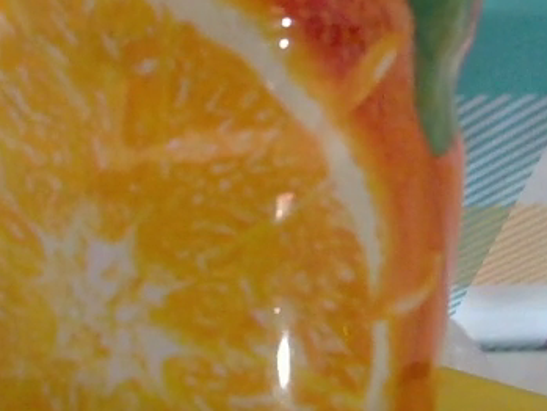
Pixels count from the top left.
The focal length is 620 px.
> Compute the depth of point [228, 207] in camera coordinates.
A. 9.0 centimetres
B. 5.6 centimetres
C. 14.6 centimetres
B. 5.6 centimetres
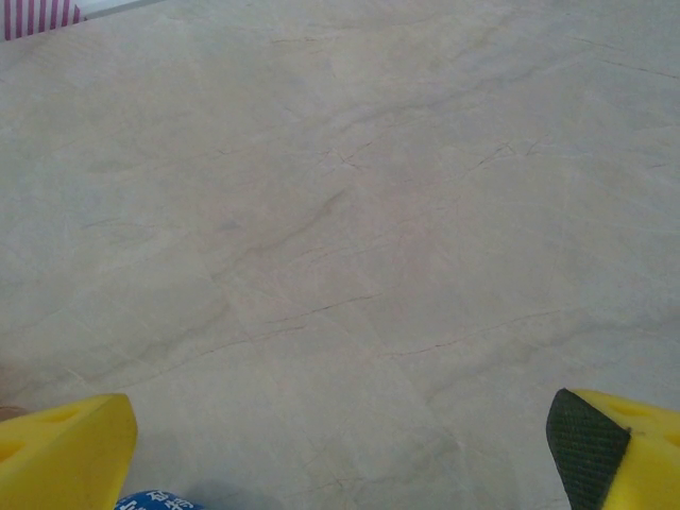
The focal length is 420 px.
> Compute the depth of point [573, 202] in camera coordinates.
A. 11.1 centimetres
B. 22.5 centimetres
B. 22.5 centimetres
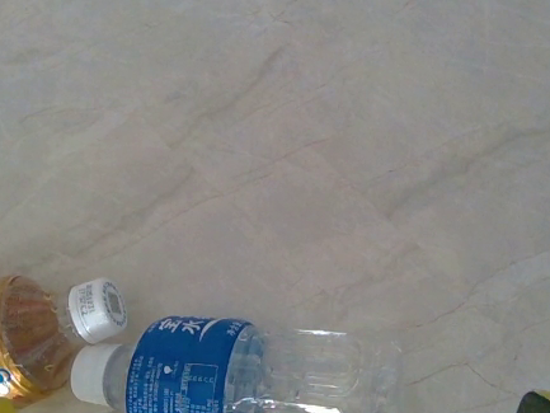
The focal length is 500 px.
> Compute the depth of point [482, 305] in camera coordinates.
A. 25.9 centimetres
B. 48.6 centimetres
A. 25.9 centimetres
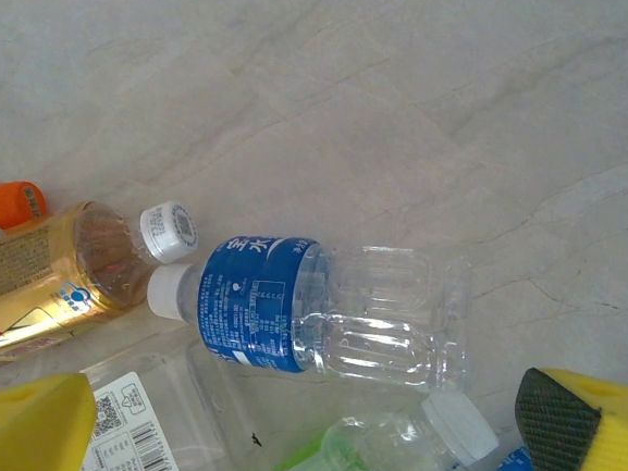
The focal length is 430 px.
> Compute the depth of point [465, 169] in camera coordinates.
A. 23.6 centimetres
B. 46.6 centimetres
A. 23.6 centimetres
